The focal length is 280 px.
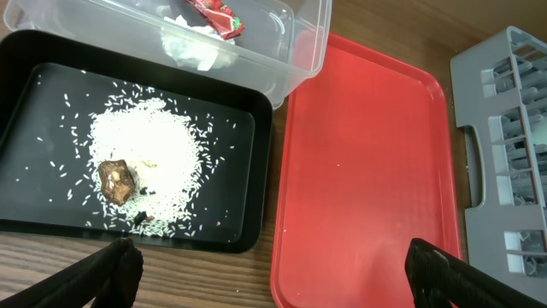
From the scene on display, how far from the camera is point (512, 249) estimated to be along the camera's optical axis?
0.391 m

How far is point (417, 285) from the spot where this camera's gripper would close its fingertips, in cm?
4.8

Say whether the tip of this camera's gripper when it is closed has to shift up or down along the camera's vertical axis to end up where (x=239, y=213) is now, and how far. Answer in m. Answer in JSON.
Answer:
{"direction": "down", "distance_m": 0.035}

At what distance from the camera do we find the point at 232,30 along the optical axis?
330 millimetres

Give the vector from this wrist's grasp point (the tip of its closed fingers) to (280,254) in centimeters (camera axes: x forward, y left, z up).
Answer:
(23.4, -0.9, -8.4)

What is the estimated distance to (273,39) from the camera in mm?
411

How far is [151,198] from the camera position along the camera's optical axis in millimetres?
295

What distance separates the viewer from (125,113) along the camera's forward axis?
30.8 cm

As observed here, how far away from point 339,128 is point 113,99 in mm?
295

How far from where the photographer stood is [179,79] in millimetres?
316

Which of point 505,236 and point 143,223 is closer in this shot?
point 143,223

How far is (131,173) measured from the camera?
29.3cm

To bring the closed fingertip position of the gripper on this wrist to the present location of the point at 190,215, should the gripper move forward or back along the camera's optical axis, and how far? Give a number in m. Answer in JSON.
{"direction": "forward", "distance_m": 0.210}

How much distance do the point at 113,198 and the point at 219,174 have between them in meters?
0.111

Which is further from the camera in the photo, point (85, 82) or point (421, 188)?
point (421, 188)

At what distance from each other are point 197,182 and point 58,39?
19.6 centimetres

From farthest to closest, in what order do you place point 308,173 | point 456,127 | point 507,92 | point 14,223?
1. point 456,127
2. point 507,92
3. point 308,173
4. point 14,223

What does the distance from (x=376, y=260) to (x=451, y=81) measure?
393 millimetres

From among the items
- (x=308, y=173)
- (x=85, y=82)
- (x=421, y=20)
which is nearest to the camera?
(x=85, y=82)

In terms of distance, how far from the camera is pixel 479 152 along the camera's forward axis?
1.518 feet

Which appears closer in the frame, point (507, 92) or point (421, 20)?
point (507, 92)

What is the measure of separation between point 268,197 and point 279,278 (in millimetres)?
95

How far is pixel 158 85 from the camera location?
12.75 inches

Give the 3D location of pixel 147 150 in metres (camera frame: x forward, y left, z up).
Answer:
(0.306, 0.140, 0.005)

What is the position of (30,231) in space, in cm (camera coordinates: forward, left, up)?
(23.3, 20.7, -6.5)

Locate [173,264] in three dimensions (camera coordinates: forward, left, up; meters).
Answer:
(0.288, 0.104, -0.115)

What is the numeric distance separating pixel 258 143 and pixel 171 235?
144mm
